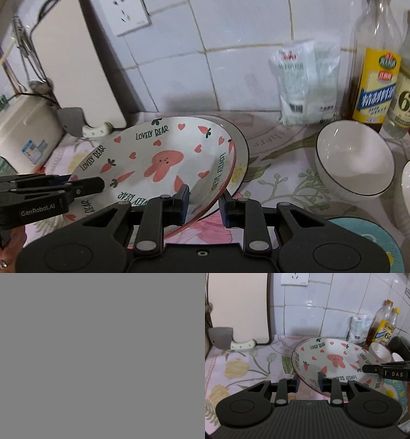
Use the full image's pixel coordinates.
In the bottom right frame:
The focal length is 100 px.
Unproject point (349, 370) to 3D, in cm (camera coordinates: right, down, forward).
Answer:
(9.3, 4.2, 19.9)

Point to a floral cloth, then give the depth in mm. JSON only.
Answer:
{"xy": [250, 364], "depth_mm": 258}

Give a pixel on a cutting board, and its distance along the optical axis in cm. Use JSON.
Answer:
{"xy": [238, 307], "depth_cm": 22.4}

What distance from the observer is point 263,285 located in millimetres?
204

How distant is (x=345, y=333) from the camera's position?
0.416 m

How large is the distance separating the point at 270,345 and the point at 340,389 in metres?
0.304

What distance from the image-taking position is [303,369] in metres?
0.173

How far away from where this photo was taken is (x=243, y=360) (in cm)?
26.1

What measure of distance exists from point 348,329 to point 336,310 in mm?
119

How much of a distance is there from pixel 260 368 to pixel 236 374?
3.26 inches

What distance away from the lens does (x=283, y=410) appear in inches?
2.02

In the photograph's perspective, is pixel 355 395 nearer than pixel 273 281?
Yes

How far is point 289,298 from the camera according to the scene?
28.1cm

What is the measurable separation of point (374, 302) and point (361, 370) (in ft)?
1.086

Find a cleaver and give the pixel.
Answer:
(221, 339)

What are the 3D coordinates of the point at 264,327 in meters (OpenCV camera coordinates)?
(-0.145, -0.082, 0.288)

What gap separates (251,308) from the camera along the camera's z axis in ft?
0.785

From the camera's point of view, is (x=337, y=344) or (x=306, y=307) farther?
(x=306, y=307)

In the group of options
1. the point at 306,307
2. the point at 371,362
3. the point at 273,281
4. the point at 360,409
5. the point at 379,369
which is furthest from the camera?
the point at 306,307

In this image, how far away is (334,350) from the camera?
245 millimetres
